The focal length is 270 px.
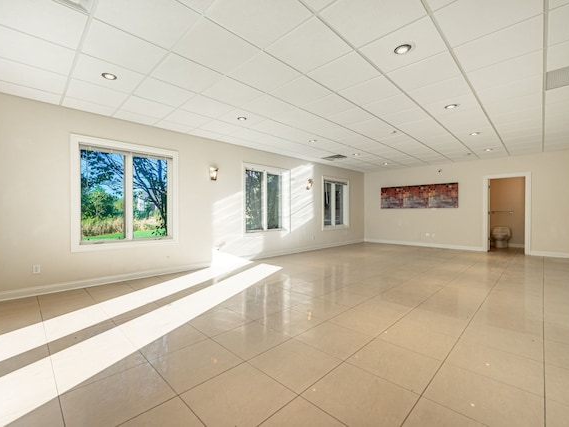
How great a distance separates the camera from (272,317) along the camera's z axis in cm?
312

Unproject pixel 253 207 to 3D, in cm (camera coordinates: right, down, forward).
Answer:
(-83, -16, 699)

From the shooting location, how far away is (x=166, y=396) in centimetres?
176

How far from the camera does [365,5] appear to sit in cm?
212

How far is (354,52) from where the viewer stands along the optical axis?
9.00 ft

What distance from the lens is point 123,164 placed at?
4.82 meters

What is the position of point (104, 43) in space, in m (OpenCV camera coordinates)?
(-1.75, -1.64, 2.53)

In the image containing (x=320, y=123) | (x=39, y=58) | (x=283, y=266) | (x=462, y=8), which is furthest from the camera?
(x=283, y=266)

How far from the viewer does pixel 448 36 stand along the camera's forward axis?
2.51 meters

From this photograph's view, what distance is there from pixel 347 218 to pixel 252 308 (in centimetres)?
724

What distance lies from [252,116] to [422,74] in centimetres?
253

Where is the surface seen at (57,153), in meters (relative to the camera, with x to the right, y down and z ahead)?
(-3.50, -0.92, 4.00)

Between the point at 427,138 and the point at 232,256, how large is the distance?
5.10 m

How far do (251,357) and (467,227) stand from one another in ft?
28.7

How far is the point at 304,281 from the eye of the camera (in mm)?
4727

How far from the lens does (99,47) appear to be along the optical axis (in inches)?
102

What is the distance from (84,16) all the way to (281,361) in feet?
10.9

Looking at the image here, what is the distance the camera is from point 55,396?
174 centimetres

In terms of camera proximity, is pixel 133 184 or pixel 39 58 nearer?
pixel 39 58

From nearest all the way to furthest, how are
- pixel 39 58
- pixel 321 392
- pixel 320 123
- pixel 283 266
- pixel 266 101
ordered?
pixel 321 392, pixel 39 58, pixel 266 101, pixel 320 123, pixel 283 266

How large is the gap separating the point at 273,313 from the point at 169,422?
1789 mm

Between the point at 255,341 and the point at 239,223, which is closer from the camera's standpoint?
the point at 255,341

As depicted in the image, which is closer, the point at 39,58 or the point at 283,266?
the point at 39,58
